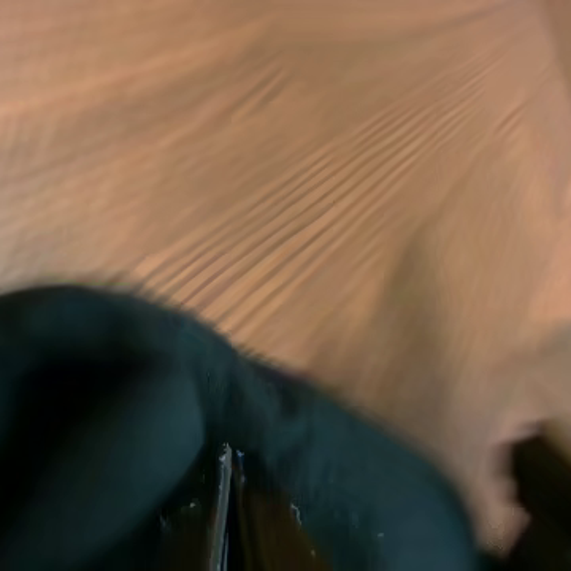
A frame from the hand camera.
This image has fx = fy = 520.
- What's the approach distance from the fingertips to the dark fabric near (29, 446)?
- I'd say 8 mm.
- To center the gripper on the dark fabric, go left or right?
- The dark fabric? left.
